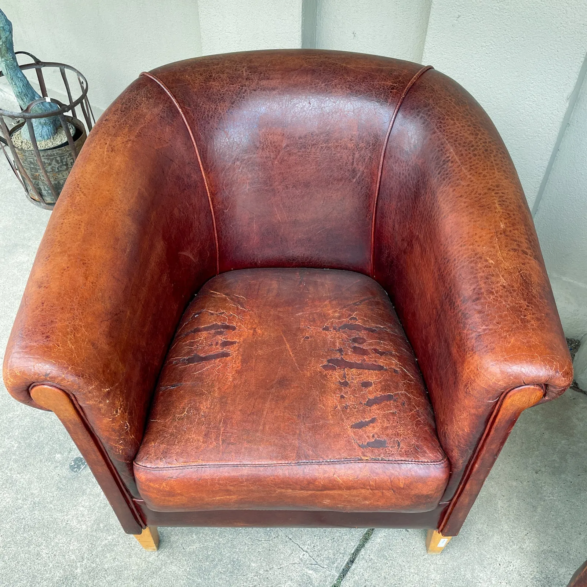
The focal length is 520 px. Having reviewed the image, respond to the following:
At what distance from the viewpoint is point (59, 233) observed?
3.05 ft

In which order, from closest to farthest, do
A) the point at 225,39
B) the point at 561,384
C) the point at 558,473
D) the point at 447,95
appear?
the point at 561,384 < the point at 447,95 < the point at 558,473 < the point at 225,39

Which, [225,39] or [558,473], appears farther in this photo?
[225,39]

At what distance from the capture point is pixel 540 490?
1348 mm

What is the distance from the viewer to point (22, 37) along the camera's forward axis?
2541mm

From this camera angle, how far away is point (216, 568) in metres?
1.21

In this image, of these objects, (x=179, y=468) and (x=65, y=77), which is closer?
(x=179, y=468)

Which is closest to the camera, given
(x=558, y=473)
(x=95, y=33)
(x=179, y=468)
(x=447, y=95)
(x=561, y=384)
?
(x=561, y=384)

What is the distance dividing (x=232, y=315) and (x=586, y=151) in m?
1.03

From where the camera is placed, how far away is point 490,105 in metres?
1.39

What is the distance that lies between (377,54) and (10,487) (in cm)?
156

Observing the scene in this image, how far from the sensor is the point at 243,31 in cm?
162

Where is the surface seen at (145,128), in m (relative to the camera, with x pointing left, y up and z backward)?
(0.31, 0.34, -1.09)

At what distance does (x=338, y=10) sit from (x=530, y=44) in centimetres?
58

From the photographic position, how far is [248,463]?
0.92m

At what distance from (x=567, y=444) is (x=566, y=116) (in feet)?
2.86

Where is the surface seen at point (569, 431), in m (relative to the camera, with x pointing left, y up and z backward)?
(-0.78, -0.39, -1.47)

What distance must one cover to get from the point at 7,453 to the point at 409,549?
108 centimetres

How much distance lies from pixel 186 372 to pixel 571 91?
3.69ft

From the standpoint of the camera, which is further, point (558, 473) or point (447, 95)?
point (558, 473)

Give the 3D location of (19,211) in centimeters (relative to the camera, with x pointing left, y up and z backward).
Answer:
(115, 35, -220)

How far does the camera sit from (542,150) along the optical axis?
1396 millimetres

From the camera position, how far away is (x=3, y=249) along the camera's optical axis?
202cm
